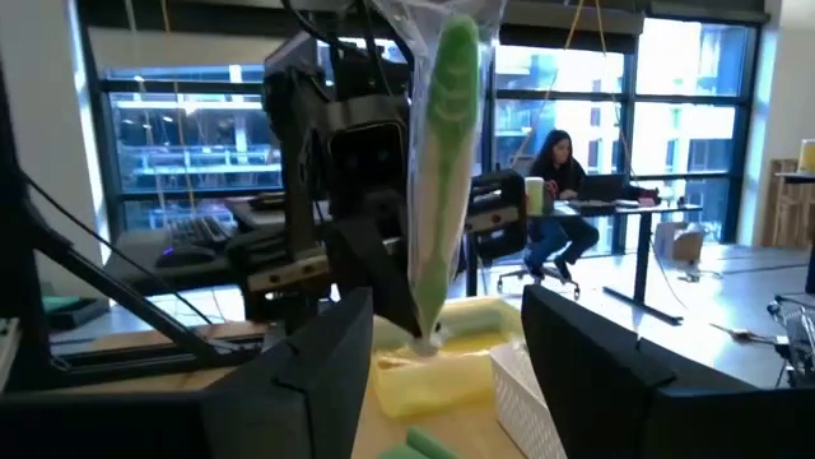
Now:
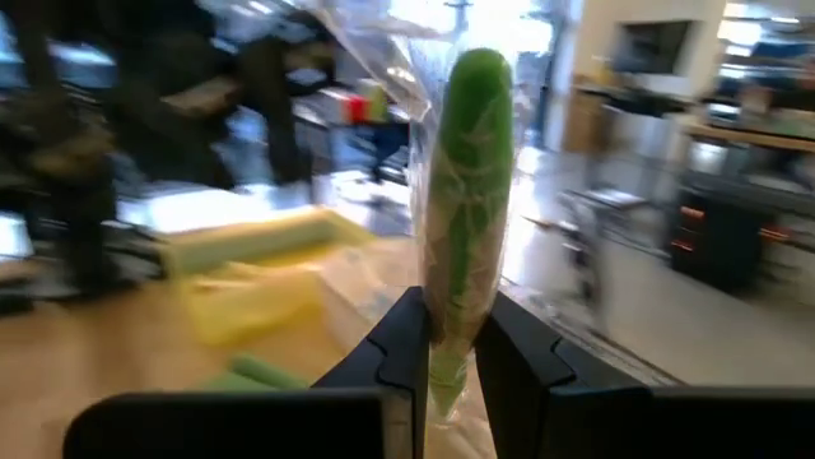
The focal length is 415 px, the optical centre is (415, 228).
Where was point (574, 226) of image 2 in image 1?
[786, 339]
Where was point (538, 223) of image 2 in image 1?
[730, 333]
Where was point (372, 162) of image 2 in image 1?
[533, 257]
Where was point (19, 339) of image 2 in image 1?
hidden
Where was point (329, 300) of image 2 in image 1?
[503, 387]
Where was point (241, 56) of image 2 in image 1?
moved
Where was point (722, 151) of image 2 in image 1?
out of view
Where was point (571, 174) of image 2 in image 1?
[773, 273]
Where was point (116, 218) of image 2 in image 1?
[323, 294]
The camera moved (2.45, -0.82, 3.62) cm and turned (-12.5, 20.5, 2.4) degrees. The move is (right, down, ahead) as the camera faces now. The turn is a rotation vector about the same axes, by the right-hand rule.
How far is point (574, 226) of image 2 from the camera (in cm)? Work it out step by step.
Same point in image 1: (786, 339)
Lens distortion: small
With the camera's turn undone = (786, 339) rotated by (12.5, -20.5, -2.4) degrees = (573, 223)
Shift in y = 223 − 226 = -3 px, too small to triangulate
Estimated depth ≈ 188.5 cm
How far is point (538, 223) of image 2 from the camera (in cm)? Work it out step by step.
Same point in image 1: (730, 333)
Lens distortion: small
With the camera's turn undone = (730, 333) rotated by (12.5, -20.5, -2.4) degrees = (536, 222)
Shift in x = 536 − 538 = -2 px, too small to triangulate
Estimated depth ≈ 311.2 cm
